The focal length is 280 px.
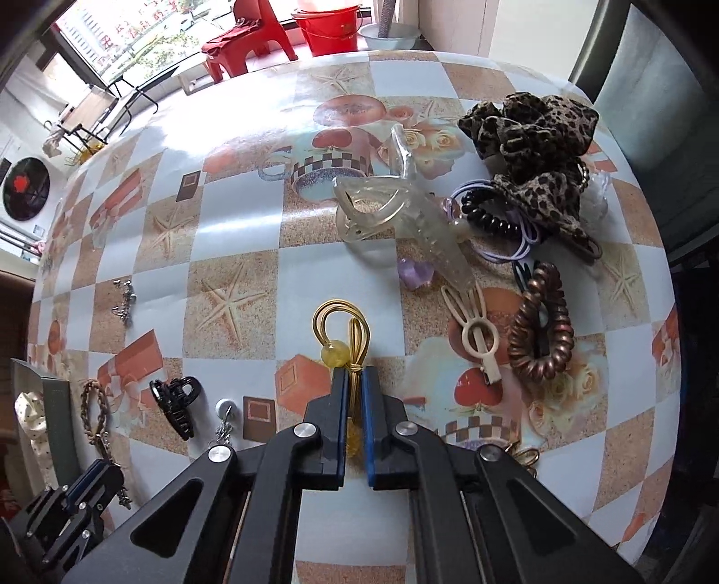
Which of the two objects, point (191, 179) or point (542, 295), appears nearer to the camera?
point (542, 295)

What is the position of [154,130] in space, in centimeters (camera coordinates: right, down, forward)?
(-21.9, -19.6, 20.1)

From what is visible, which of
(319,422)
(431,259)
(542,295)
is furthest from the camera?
(431,259)

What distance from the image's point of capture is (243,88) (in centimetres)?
19.0

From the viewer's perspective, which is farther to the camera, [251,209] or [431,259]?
[251,209]

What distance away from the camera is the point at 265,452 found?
6.3 centimetres

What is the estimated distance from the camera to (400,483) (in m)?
0.061

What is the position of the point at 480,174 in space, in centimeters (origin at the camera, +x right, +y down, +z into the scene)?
(8.0, -8.3, 14.7)

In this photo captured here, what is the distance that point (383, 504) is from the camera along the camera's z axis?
0.383ft

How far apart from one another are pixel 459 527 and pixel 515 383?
10.6 cm

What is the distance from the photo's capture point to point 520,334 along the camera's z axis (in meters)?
0.117

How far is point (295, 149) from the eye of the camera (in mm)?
166

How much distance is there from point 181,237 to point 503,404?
0.227 m

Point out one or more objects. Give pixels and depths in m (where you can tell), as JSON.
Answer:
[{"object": "brown coil tie", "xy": [542, 333]}, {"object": "cream clip", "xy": [479, 333], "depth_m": 0.127}, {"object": "leopard scrunchie", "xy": [535, 148], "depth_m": 0.108}, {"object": "yellow bead", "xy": [335, 353], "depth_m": 0.126}]

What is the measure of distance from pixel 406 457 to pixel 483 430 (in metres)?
0.078

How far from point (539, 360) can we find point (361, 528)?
12.8cm

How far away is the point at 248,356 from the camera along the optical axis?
0.142 meters

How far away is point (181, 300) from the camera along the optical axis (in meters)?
0.155
